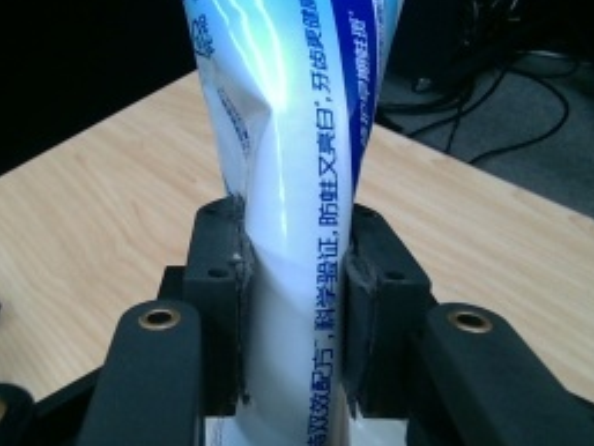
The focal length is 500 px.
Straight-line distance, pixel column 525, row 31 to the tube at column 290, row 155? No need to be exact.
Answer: approx. 197 centimetres
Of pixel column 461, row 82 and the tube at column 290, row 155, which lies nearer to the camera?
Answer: the tube at column 290, row 155
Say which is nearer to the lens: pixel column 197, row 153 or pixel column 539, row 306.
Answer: pixel column 539, row 306
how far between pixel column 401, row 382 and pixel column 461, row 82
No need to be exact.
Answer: approx. 179 centimetres
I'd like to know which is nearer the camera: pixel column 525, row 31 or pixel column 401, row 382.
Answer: pixel column 401, row 382
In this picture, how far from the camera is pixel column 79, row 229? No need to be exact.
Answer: approx. 44 centimetres
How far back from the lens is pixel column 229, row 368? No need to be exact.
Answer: approx. 8 centimetres
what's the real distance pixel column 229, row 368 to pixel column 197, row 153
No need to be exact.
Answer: approx. 44 centimetres
